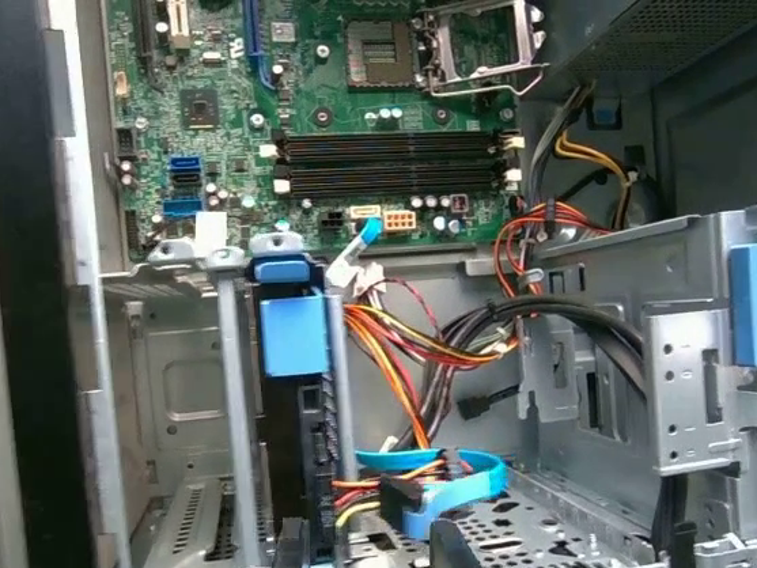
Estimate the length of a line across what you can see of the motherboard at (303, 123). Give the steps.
Physical size ≈ 23.8 cm
Opposite edges: (116, 130), (514, 117)
Size in pixels = sqrt((514 - 116)^2 + (130 - 117)^2) = 398 px
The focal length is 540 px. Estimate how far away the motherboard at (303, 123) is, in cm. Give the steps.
Distance = focal length * physical size / size in pixels = 540 * 23.8 / 398 = 32.3 cm
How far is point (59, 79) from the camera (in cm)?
15.7
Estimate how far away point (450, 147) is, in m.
0.328
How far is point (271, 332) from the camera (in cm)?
18.0
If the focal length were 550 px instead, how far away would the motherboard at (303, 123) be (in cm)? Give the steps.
Distance = focal length * physical size / size in pixels = 550 * 23.8 / 398 = 32.9 cm
